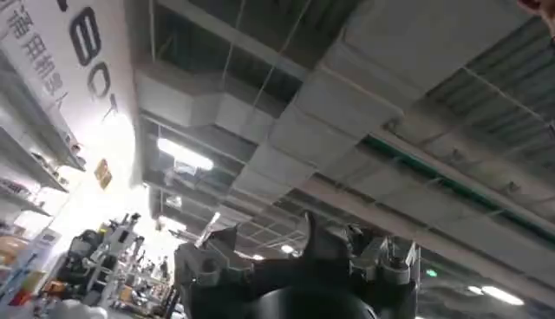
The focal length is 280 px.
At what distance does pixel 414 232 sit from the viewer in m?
4.755
